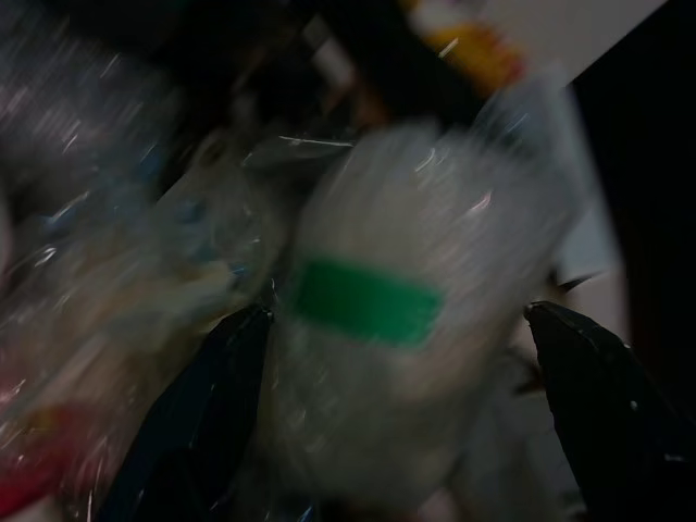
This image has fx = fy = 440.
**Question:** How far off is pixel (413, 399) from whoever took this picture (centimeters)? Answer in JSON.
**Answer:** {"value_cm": 9.2}

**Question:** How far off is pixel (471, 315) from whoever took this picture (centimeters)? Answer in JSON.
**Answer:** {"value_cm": 9.3}

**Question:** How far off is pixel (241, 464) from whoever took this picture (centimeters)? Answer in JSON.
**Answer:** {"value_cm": 8.8}

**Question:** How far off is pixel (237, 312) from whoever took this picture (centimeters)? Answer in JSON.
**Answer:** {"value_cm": 9.3}

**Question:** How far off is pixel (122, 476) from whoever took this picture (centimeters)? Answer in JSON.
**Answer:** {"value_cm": 6.4}

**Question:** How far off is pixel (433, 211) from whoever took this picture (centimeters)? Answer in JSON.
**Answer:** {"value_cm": 9.0}

